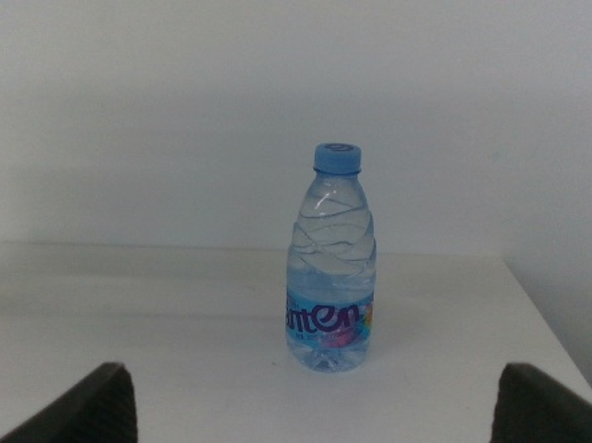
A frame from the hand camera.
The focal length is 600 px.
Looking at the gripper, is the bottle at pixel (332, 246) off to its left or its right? right
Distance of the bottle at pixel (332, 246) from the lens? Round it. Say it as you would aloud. forty-three centimetres
